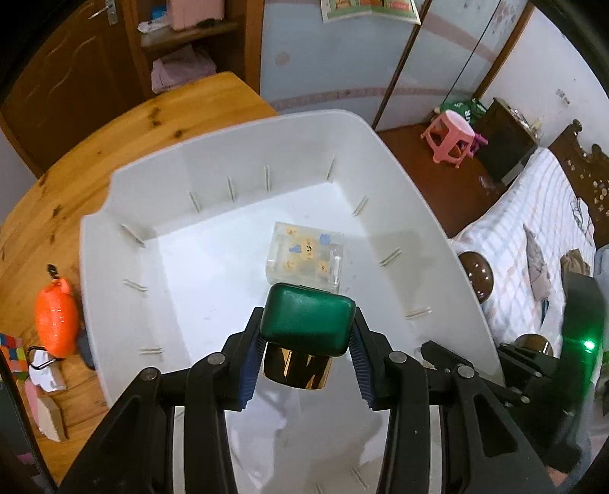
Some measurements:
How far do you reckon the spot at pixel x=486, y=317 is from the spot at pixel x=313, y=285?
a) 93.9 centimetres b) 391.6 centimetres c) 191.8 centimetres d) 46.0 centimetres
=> d
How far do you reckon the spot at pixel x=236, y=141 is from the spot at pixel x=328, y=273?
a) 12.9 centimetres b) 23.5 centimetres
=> a
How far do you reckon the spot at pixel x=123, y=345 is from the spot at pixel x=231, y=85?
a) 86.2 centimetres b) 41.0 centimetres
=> b
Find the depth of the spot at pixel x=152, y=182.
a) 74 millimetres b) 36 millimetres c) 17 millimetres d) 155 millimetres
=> d
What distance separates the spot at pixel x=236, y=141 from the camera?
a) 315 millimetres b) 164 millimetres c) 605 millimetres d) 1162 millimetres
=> b
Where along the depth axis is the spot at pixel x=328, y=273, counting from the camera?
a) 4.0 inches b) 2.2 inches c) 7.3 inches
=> c
